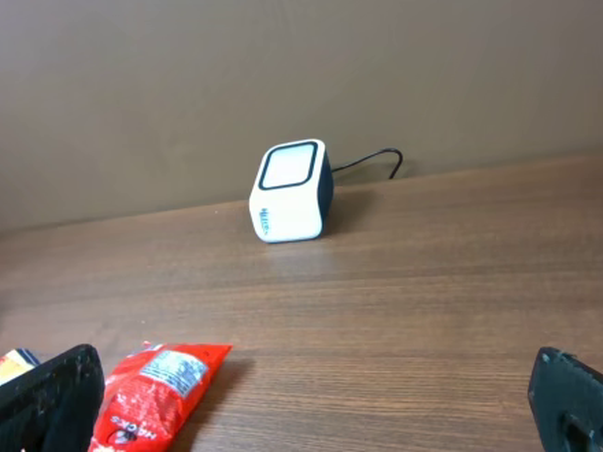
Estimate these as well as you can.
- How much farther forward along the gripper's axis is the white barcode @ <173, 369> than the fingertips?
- 0.182 meters
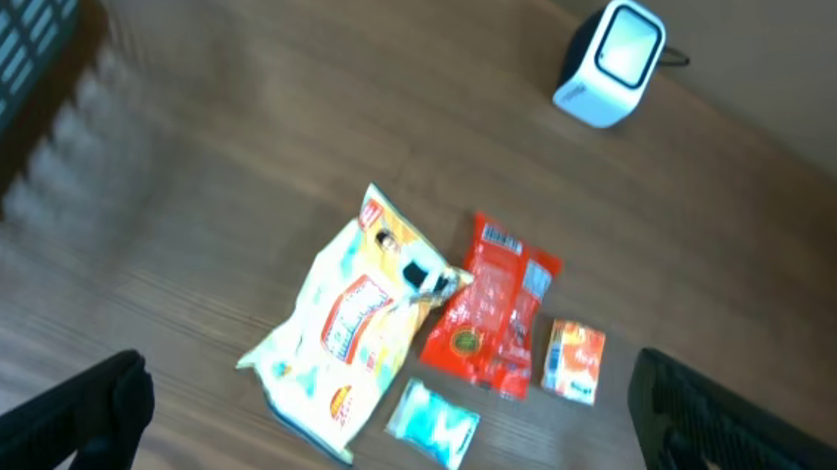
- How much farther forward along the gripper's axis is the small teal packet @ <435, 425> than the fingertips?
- 0.223 meters
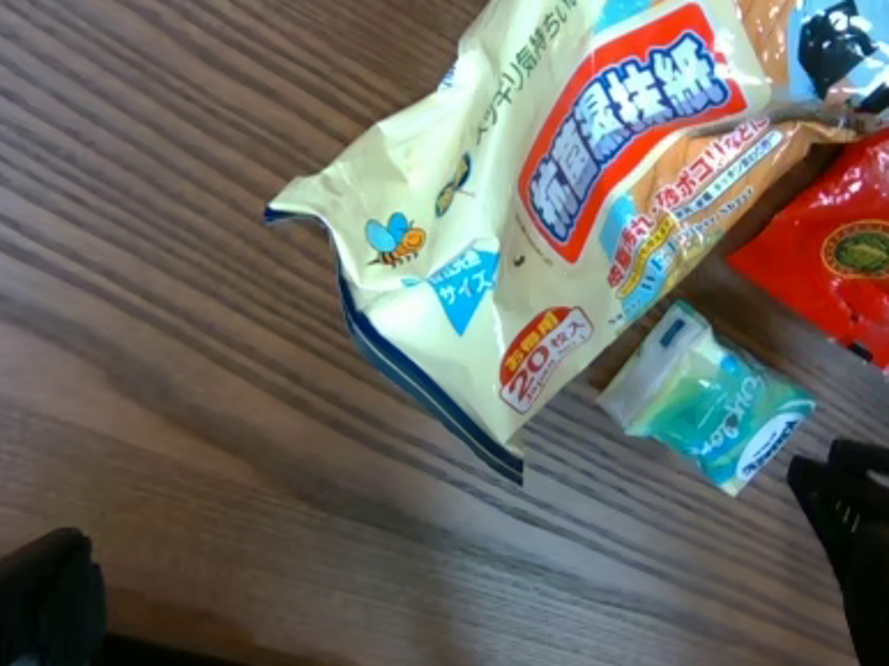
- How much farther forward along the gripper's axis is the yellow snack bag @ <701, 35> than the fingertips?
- 0.152 meters
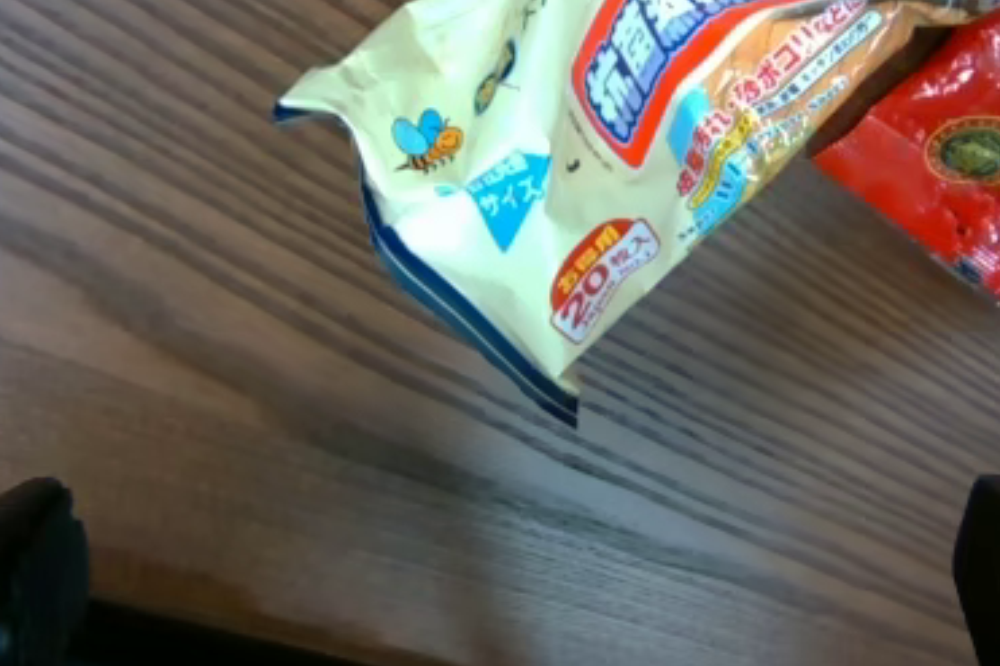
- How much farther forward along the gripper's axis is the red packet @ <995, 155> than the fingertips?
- 0.181 meters
